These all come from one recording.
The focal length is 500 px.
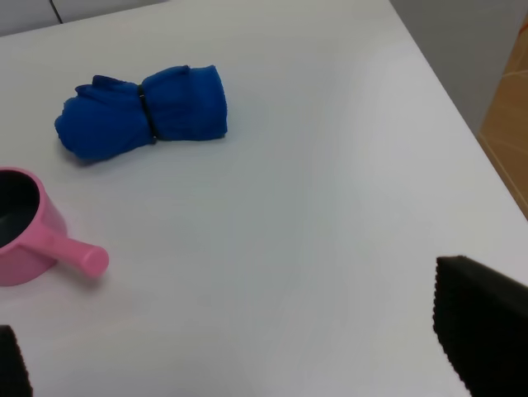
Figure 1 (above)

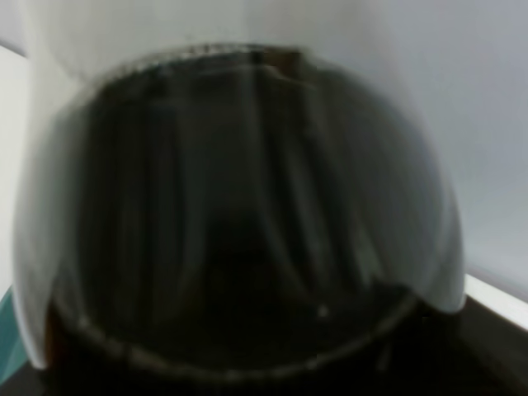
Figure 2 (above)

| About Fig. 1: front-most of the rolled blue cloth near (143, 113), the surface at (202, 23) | the rolled blue cloth near (143, 113) |
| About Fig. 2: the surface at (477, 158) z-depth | 247mm |
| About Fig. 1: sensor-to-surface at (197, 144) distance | 441mm |
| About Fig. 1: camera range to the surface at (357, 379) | 304mm |
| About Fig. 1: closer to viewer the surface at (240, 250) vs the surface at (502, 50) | the surface at (240, 250) |
